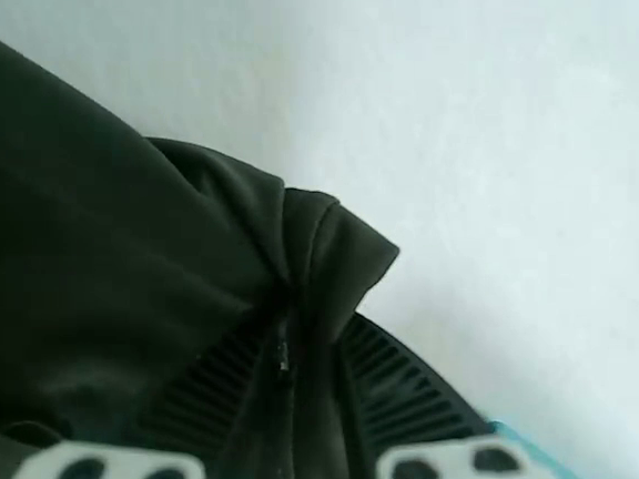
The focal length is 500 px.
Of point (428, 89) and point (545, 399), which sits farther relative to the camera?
point (545, 399)

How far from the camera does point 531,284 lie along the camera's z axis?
19.1 cm

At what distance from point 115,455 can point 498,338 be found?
0.16 meters

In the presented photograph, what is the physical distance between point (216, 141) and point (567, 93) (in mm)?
123

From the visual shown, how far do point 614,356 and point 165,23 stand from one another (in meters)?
0.21

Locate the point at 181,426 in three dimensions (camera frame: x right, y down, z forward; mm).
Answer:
(-23, 32, 86)

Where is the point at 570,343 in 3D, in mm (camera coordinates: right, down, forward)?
(101, 42, 199)

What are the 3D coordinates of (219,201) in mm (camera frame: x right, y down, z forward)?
(-32, -12, 159)

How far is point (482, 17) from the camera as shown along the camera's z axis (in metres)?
0.17

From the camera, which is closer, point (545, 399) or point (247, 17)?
point (247, 17)

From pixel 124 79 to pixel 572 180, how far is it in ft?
0.52

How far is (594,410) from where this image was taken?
20.8 centimetres

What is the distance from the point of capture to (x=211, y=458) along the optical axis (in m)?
0.08

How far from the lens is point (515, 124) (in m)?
0.17

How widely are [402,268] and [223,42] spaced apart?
0.325 ft

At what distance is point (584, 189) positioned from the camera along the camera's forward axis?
0.601 feet

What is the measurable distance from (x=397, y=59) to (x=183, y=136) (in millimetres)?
76

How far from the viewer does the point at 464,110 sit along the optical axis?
0.17m

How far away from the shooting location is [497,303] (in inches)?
7.55

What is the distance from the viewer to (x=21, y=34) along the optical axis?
6.18 inches

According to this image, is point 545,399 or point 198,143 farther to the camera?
point 545,399
